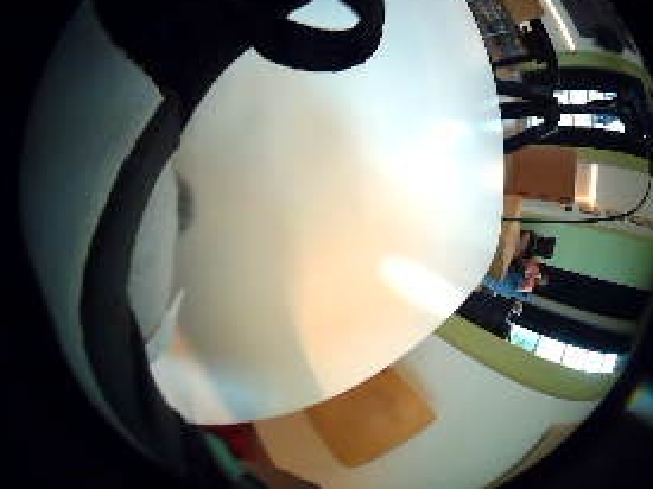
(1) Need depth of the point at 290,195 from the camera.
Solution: About 80 mm.
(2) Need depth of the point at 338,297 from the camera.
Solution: About 110 mm.
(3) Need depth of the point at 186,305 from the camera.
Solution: About 85 mm.
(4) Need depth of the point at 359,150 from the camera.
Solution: About 84 mm.
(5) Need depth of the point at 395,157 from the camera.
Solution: About 94 mm.
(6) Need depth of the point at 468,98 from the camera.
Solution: About 104 mm.
